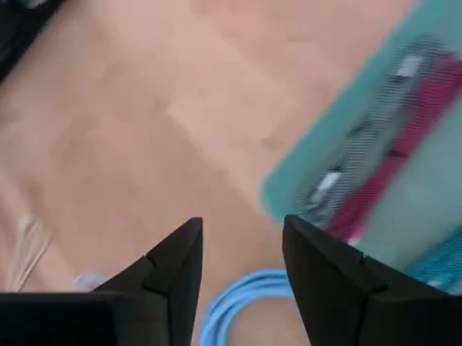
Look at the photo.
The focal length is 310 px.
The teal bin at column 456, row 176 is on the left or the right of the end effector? right
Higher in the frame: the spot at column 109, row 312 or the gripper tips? the gripper tips
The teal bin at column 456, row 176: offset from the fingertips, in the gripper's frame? 16.8 cm right / 2.4 cm down / 11.3 cm forward
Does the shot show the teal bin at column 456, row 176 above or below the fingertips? above
